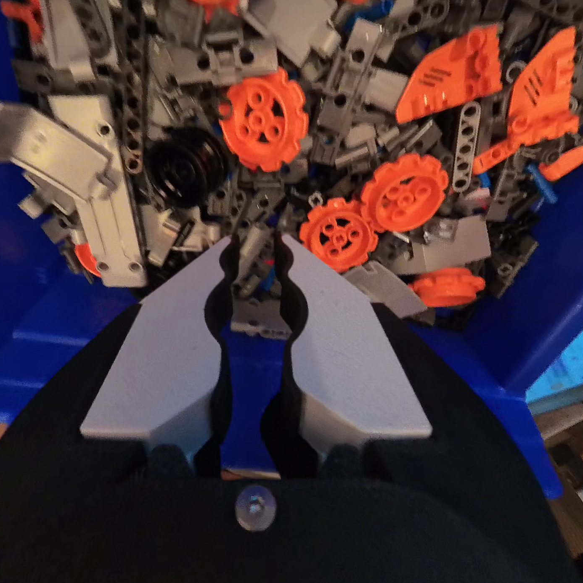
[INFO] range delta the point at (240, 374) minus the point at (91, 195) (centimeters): 3.5
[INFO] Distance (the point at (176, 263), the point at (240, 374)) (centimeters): 6.9
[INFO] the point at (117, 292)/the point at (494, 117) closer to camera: point at (494, 117)
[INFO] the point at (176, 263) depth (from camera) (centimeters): 18.1
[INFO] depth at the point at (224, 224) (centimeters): 17.1
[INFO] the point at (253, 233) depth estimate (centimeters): 17.1
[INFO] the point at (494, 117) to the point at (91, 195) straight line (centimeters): 18.2
